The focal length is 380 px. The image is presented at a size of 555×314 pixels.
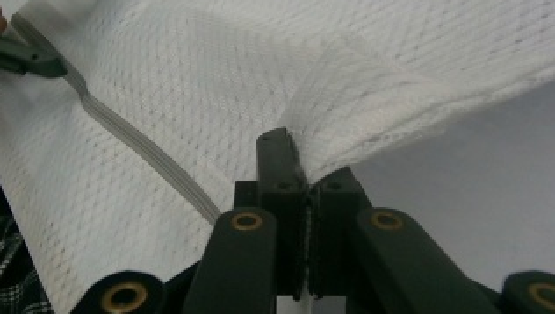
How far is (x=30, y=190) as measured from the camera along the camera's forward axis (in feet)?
0.721

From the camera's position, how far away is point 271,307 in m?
0.055

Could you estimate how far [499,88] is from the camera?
117 millimetres

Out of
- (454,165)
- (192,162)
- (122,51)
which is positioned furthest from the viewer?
(122,51)

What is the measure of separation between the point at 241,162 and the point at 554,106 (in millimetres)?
113

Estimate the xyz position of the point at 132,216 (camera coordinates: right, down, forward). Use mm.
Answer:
(-71, 29, 186)

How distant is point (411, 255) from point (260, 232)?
0.026 metres

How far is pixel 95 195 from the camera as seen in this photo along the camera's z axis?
0.656ft

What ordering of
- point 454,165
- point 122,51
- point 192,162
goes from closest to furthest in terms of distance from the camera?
point 454,165
point 192,162
point 122,51

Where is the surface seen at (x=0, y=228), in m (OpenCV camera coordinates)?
(-0.236, 0.062, 0.316)

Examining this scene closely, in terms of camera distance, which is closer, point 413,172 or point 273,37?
point 413,172

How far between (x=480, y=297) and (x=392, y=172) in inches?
2.79

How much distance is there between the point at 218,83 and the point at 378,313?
15.4cm

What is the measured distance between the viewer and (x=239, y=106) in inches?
7.31

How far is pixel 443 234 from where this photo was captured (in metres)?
0.120

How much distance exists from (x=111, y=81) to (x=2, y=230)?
18.8 cm

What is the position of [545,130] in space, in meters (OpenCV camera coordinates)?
(0.085, -0.008, 0.124)

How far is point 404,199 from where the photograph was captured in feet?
0.379

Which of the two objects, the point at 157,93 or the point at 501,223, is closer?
the point at 501,223

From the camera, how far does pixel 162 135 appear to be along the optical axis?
0.199 m

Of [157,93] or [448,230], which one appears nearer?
[448,230]

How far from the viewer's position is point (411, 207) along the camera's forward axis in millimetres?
112

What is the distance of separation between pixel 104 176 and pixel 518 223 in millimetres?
187
